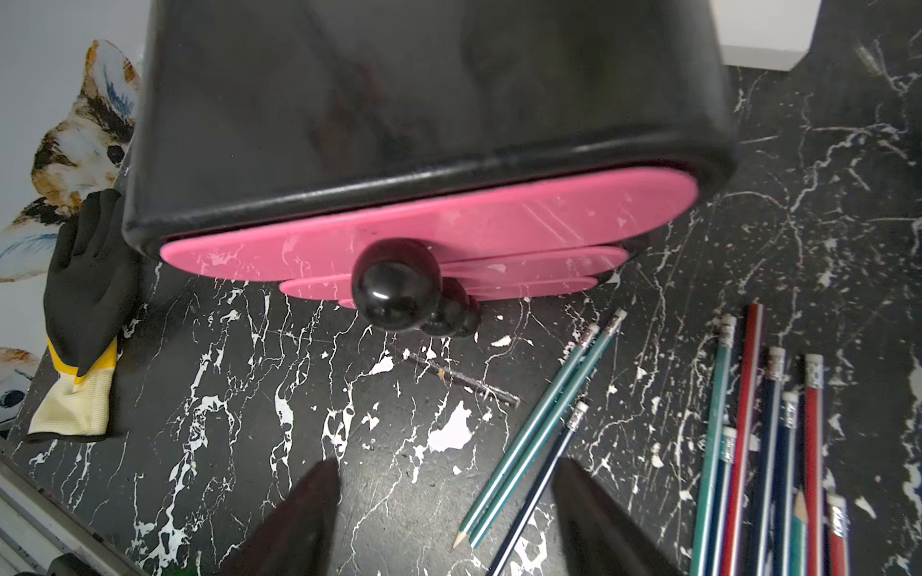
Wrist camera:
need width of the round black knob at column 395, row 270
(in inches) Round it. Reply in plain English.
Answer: From the image, the width of the round black knob at column 395, row 270 is estimated at 1 in.
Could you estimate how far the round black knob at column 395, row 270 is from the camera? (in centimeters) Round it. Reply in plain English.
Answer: Relative to the camera, the round black knob at column 395, row 270 sits at a depth of 10 cm.
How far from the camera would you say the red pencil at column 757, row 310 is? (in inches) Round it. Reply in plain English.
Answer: Seen from the camera, the red pencil at column 757, row 310 lies at a depth of 8 in.
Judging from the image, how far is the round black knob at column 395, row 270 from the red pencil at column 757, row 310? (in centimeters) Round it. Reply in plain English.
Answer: Measured in 3D, the distance from the round black knob at column 395, row 270 to the red pencil at column 757, row 310 is 24 cm.
